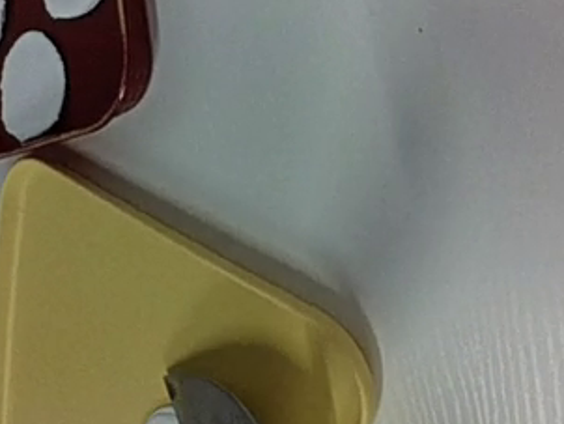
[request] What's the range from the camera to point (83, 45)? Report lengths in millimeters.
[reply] 280
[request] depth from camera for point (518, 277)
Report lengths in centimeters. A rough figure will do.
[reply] 19
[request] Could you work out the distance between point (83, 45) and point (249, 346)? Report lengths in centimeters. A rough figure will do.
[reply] 15
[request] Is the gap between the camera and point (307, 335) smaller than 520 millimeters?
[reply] yes
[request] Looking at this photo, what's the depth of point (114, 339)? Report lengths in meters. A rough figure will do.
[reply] 0.30
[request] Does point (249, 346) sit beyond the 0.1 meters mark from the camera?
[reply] yes
